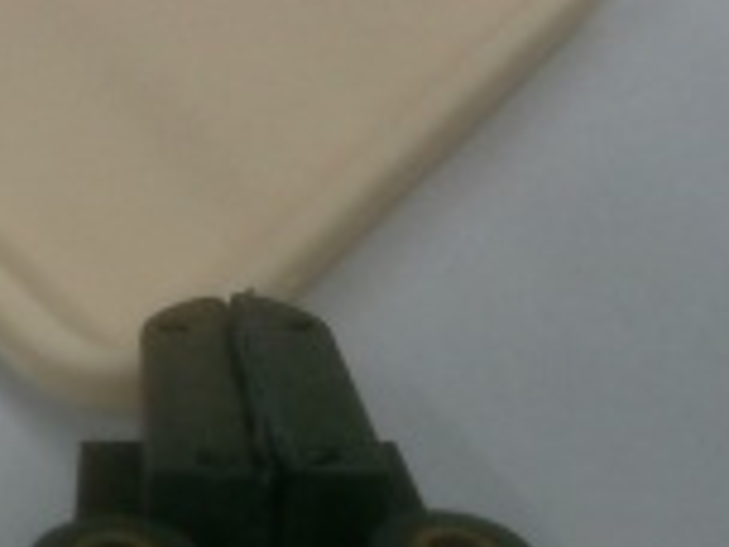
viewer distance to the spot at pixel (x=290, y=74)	12.8 cm.
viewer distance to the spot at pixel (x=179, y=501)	7.2 cm.
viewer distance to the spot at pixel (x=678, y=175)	14.5 cm.
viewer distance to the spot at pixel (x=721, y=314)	13.5 cm.
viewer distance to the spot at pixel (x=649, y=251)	13.8 cm.
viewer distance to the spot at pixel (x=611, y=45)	15.4 cm.
